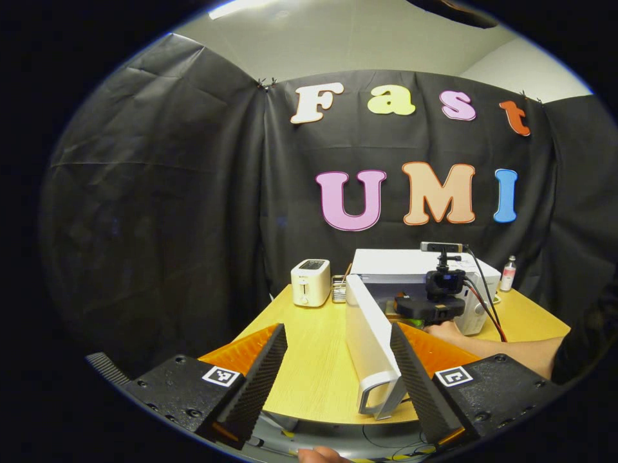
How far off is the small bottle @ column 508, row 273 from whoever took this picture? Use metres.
about 0.530 m
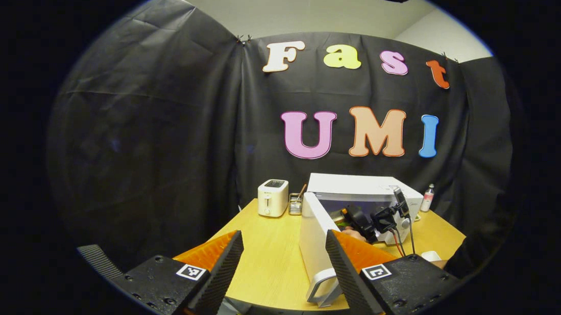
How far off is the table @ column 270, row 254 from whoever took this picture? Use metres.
about 0.447 m
